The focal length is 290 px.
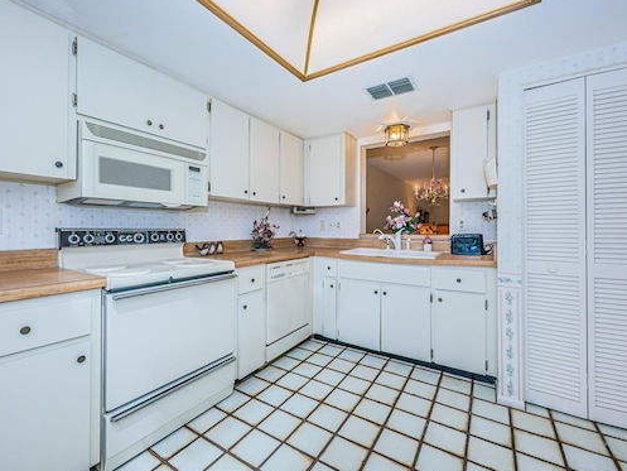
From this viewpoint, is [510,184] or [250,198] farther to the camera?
[250,198]

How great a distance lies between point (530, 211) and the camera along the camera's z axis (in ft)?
6.29

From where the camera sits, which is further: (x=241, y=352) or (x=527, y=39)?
(x=241, y=352)

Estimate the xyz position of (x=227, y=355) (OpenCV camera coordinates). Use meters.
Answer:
(-0.59, 0.82, 1.96)

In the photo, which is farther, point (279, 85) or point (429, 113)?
point (429, 113)

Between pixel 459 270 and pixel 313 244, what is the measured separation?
1.86 metres

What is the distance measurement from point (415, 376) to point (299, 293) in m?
1.18

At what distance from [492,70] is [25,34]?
262 cm

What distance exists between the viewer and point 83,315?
1283mm

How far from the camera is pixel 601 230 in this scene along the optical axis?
68.3 inches

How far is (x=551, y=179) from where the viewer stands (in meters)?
1.86

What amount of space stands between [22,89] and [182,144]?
0.82 metres

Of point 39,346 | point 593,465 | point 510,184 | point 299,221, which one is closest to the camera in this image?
point 39,346

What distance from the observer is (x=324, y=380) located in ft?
7.06

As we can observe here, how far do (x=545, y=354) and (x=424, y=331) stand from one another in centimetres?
77

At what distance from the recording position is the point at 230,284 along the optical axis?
6.55 feet

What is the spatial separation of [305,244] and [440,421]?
241 centimetres

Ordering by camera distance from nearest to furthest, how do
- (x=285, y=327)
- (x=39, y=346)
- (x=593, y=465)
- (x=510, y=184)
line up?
(x=39, y=346) → (x=593, y=465) → (x=510, y=184) → (x=285, y=327)

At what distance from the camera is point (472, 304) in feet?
7.17

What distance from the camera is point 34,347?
3.72 feet

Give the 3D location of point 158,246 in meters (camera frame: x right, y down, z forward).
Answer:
(-1.17, 0.09, 2.15)

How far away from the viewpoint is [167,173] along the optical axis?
6.34 ft

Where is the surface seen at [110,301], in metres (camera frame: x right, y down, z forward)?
(-0.96, 0.31, 1.35)
